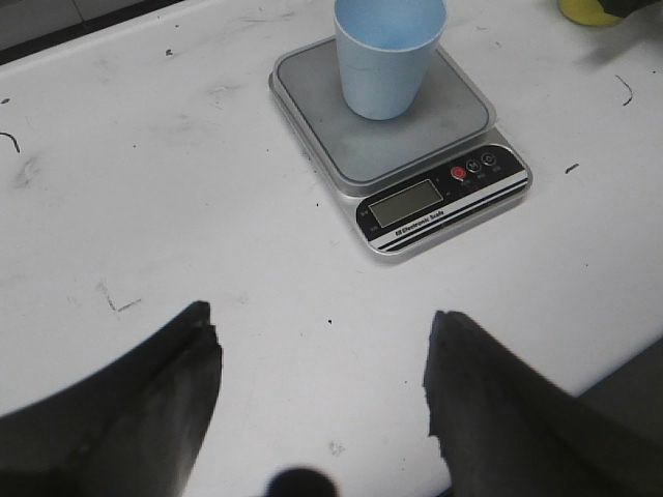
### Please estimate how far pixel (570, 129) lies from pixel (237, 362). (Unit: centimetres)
33.8 centimetres.

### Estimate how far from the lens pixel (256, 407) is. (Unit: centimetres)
33.1 centimetres.

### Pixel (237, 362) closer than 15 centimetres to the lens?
Nope.

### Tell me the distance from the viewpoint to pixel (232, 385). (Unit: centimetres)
33.8 centimetres.

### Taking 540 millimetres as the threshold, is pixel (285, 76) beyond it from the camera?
Nope.

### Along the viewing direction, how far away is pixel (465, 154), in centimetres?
40.3 centimetres.

